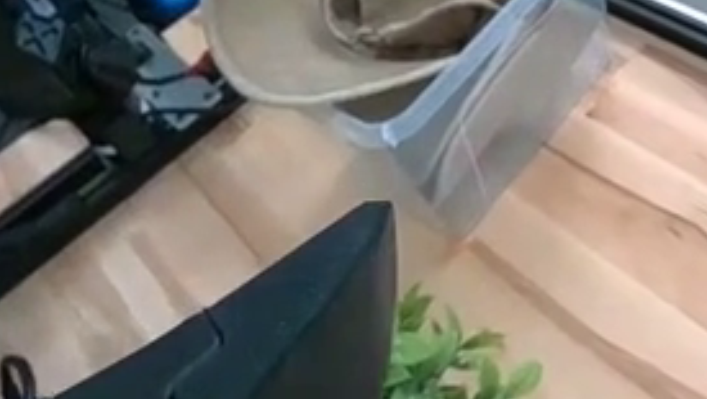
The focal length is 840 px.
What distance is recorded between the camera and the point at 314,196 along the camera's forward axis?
0.72 meters

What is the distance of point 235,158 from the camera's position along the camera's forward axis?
31.14 inches

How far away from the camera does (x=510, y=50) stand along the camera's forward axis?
0.55 meters

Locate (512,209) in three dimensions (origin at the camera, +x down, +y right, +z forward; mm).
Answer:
(8, 120, 623)

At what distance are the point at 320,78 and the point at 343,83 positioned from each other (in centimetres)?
1.7

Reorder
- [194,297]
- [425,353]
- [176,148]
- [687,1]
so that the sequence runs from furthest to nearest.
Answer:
[687,1] > [176,148] > [194,297] > [425,353]

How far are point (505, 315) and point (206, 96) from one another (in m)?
0.39

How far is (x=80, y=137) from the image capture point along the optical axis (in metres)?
0.88

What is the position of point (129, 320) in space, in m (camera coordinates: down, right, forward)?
(0.092, -0.170, 0.721)

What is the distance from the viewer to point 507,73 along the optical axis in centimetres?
57.5

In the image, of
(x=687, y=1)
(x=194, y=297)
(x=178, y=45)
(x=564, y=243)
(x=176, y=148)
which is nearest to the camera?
(x=564, y=243)

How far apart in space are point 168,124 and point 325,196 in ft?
0.60

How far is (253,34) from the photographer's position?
57.8cm

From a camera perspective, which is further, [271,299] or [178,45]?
[178,45]

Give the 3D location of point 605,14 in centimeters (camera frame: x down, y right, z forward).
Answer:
(-14.9, 20.3, 64.4)

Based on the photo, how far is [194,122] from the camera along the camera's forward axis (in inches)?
31.86

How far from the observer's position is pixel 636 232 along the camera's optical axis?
56.6 cm

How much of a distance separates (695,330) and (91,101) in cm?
52.3

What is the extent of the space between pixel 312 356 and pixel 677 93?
0.61m

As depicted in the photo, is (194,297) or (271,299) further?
(194,297)

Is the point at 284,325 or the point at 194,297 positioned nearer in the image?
the point at 284,325

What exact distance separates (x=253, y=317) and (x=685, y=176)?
554 mm

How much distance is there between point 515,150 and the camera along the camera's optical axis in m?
0.63
